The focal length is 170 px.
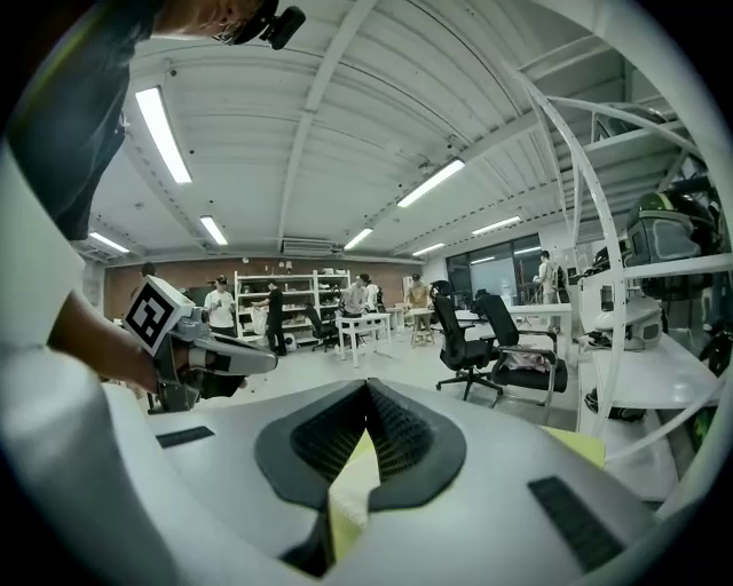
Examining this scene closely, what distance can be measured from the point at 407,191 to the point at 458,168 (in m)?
1.175

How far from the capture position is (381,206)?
3.222 metres

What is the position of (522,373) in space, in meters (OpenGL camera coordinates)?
(1.011, -0.511, -0.852)

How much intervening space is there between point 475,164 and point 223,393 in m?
3.286

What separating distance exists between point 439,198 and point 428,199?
0.669ft

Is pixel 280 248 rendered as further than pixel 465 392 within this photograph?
Yes

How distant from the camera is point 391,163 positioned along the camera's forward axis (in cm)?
205.2

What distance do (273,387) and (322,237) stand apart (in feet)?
12.237

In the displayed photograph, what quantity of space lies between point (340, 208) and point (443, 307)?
2.751m

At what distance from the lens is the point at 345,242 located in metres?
4.822

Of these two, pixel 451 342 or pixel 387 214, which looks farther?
pixel 387 214

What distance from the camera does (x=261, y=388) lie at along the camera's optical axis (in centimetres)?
195.0

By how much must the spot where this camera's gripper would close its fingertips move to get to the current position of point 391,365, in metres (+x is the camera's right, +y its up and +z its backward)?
(0.364, -1.037, -2.465)

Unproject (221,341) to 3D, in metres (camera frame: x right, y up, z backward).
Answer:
(-0.200, -0.063, -0.191)

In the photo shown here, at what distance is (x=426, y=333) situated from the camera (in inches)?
141.09

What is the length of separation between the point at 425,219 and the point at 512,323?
3.378 metres

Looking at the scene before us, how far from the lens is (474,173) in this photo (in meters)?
2.171

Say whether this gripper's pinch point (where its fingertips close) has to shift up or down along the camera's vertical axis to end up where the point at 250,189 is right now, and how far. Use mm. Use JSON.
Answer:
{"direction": "up", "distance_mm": 1682}

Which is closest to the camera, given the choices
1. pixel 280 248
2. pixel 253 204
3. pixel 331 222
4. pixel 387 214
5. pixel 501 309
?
pixel 501 309

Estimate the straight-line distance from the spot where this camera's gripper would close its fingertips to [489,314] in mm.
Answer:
1254

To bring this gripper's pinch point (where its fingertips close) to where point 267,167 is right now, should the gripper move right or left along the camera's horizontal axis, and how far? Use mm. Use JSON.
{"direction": "left", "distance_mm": 1323}

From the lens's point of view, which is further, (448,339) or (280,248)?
(280,248)

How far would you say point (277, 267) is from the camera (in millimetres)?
4157

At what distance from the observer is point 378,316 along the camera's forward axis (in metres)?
2.858

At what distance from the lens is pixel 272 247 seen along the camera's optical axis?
424.6 cm

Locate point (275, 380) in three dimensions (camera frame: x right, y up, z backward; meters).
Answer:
(-1.350, -1.240, -2.206)

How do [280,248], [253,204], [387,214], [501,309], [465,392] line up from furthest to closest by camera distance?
[280,248], [387,214], [253,204], [465,392], [501,309]
